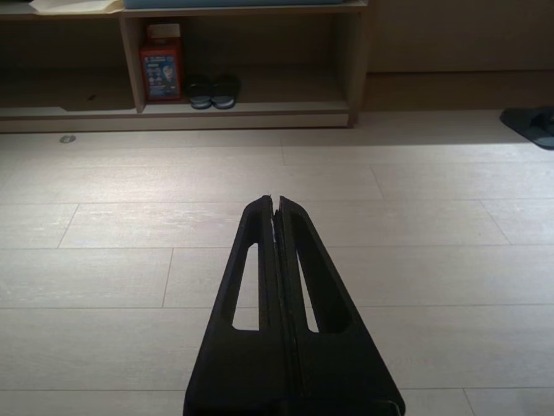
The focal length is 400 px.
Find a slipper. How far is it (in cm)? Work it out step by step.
Position in the image: (524, 119)
Edge pixels: (526, 138), (543, 111)
Size in pixels = sqrt((543 - 526)^2 + (138 - 111)^2) = 32 px
True size ≈ 11.7 cm
Depth = focal length * true size / size in pixels = 400 * 11.7 / 32 = 146.2 cm
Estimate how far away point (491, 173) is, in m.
1.31
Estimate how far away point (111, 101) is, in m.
1.59
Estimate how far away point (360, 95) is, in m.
1.47
